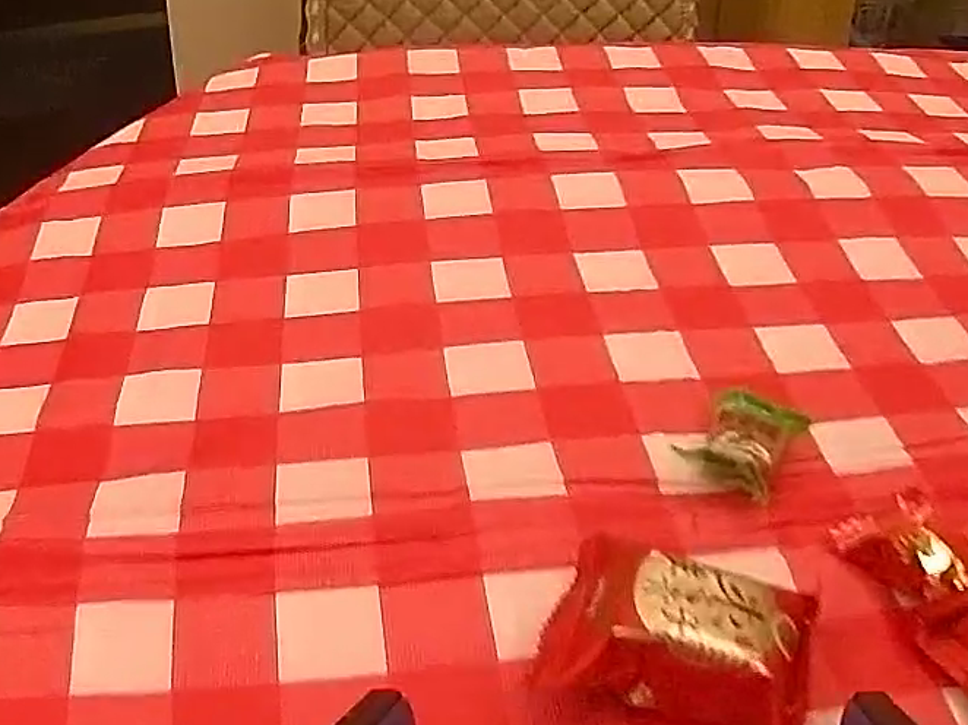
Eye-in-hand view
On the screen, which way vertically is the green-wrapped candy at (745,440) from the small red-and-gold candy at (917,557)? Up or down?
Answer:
up
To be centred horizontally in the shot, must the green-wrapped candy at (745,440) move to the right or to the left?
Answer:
left
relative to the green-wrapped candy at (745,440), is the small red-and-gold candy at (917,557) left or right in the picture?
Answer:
right
